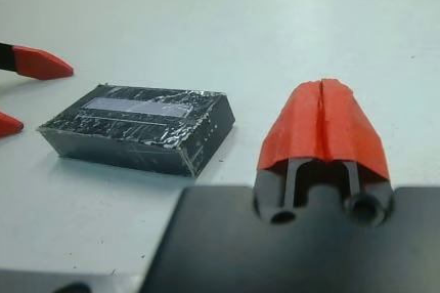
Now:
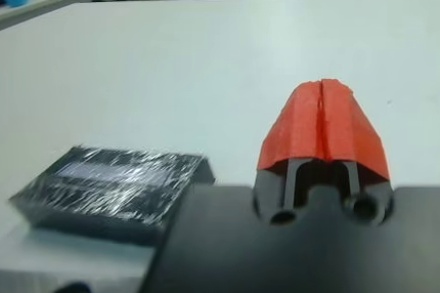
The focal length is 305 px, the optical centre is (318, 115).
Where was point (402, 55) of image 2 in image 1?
[428, 12]
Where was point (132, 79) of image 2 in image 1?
[153, 30]
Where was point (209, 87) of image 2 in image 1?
[228, 38]
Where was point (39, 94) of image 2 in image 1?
[65, 42]
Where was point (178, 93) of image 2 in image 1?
[198, 43]
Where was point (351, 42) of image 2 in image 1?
out of view
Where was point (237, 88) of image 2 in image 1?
[257, 40]
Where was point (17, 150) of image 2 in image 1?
[46, 90]
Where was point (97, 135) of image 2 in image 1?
[121, 79]
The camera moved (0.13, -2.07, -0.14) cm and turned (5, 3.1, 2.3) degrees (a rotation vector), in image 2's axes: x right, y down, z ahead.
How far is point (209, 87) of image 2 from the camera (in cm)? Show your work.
In image 1: (228, 38)
Lens distortion: small
With the camera's turn undone = (228, 38) rotated by (-5, -3.1, -2.3) degrees = (209, 69)
Shift in y = 69 − 87 = -18 px
Pixels from centre = 69 − 115 = -46 px
Depth = (focal length × move down − pixels from centre × move ahead) / shift = (305 × (-2.07) − (-46) × (-0.14)) / (-18) = (-631.35 − 6.44) / (-18) = -637.79 / (-18) = 35.4 cm
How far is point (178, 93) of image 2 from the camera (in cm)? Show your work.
In image 1: (198, 43)
Lens distortion: small
With the camera's turn undone = (198, 43) rotated by (-5, -3.1, -2.3) degrees = (178, 74)
Shift in y = 74 − 93 = -19 px
Pixels from centre = 74 − 115 = -41 px
Depth = (focal length × move down − pixels from centre × move ahead) / shift = (305 × (-2.07) − (-41) × (-0.14)) / (-19) = (-631.35 − 5.74) / (-19) = -637.09 / (-19) = 33.5 cm
